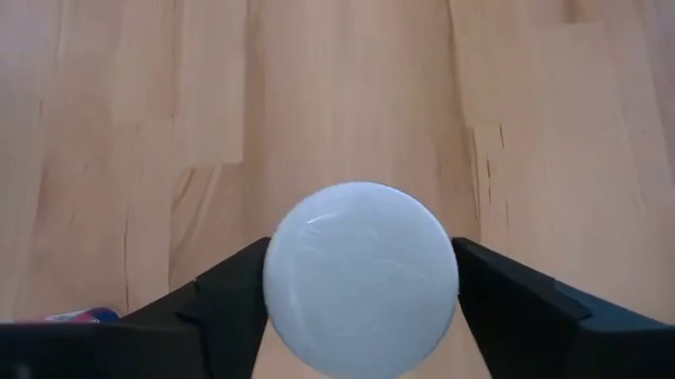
Q: Which has more distance from the camera: the spot at pixel (x=20, y=93) or the white-capped bottle seen at (x=361, y=276)?
A: The spot at pixel (x=20, y=93)
Q: camera to the spot at pixel (x=362, y=142) distance pls
A: 21.2 centimetres
Q: Where along the depth axis is the spot at pixel (x=364, y=195), counting from the camera?
A: 8.8 centimetres
Q: The white-capped bottle seen at (x=361, y=276) to the spot at pixel (x=648, y=300), how far?
A: 19.2 centimetres
Q: Looking at this photo, is the spot at pixel (x=648, y=300) or the spot at pixel (x=77, y=219) farther from where the picture was taken?
A: The spot at pixel (x=77, y=219)
